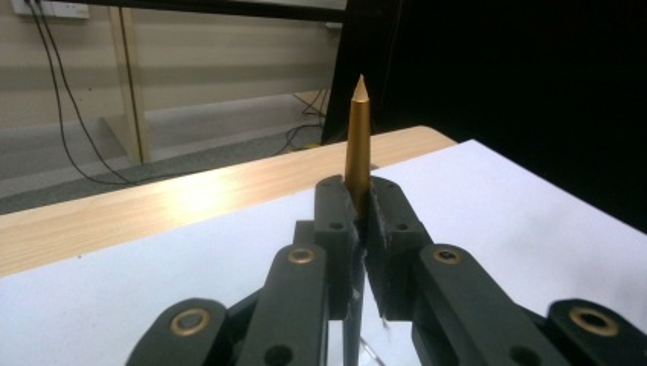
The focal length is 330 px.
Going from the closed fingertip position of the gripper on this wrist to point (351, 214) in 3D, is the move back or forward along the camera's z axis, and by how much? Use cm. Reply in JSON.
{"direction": "back", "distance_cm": 2.6}

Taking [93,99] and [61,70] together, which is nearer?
[61,70]

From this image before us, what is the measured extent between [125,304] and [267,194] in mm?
196

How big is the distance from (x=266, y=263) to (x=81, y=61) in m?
1.20

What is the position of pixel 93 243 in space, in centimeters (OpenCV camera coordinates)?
(-20.7, 5.4, 29.6)

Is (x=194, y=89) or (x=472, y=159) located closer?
(x=472, y=159)

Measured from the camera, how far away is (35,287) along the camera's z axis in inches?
9.13

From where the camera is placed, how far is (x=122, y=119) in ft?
4.25

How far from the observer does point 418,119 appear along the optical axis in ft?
5.03

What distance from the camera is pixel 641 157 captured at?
94.8 centimetres

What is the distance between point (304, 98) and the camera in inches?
83.26

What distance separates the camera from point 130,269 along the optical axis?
0.26m

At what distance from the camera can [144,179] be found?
1391mm

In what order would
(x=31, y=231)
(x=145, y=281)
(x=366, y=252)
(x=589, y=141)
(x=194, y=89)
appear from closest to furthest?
(x=366, y=252)
(x=145, y=281)
(x=31, y=231)
(x=589, y=141)
(x=194, y=89)

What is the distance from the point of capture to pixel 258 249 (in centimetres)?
30.2

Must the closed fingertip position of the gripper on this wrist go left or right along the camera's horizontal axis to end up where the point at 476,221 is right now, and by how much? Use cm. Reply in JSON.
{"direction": "right", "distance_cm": 17.9}

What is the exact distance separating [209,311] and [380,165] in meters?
0.47

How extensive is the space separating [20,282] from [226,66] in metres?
1.39

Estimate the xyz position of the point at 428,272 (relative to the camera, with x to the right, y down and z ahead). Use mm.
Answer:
(21, 18, 65)

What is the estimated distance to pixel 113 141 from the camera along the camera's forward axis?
137.2 centimetres

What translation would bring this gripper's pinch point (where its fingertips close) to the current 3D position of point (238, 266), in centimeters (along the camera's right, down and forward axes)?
(-8.2, 6.3, 16.9)

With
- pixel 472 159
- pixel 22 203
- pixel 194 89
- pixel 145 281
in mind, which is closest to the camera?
pixel 145 281

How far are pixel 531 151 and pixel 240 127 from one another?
140.8 centimetres

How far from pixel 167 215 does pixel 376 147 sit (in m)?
0.35

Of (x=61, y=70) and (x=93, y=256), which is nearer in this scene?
(x=93, y=256)

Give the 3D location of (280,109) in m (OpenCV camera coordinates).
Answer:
(-0.271, -0.460, 2.047)

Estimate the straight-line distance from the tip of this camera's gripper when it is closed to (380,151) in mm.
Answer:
449
